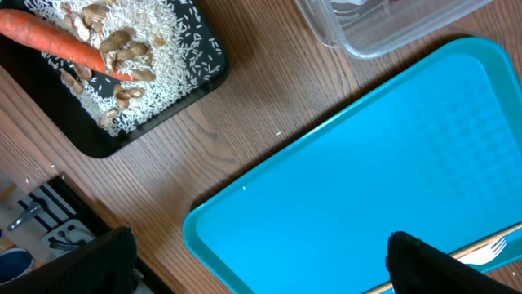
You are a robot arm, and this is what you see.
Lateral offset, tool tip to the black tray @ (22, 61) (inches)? It's 10 inches left.
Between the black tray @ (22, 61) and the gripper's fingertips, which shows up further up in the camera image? The black tray @ (22, 61) is further up in the camera image.
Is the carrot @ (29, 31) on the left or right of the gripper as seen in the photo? Left, judging by the image.
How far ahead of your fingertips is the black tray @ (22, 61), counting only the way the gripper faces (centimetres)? Something like 21 centimetres.
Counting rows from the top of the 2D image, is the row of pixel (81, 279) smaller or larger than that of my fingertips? The row number is larger for pixel (81, 279).
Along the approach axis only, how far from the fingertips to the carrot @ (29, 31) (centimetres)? It's 20 centimetres.
